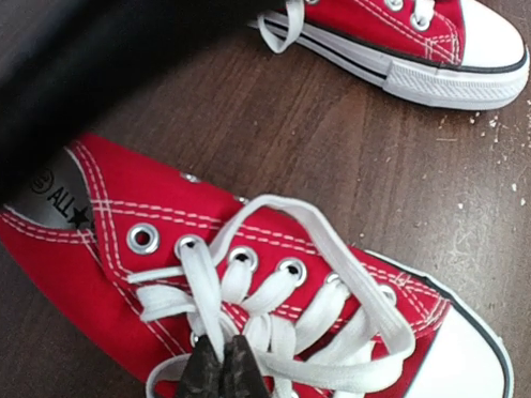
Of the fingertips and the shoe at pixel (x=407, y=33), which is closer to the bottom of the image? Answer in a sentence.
The fingertips are nearer the bottom of the image than the shoe at pixel (x=407, y=33).
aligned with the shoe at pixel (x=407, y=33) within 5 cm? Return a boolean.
false
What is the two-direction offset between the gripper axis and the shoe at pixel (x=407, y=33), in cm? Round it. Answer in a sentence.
To line the gripper up with the shoe at pixel (x=407, y=33) in its own frame, it should move 9 cm right and 8 cm up.
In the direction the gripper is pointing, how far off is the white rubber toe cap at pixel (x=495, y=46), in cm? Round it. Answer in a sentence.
The white rubber toe cap at pixel (x=495, y=46) lies ahead of the gripper tips, along the gripper axis, by 9 cm.
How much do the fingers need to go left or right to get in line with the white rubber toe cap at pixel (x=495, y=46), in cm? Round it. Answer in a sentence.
Laterally, the white rubber toe cap at pixel (x=495, y=46) lies away from the gripper tips by 14 cm right.
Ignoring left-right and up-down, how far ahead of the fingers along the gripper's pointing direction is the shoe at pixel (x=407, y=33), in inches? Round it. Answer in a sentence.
Moving straight along its axis, the tool tip reaches the level of the shoe at pixel (x=407, y=33) after 4 in.
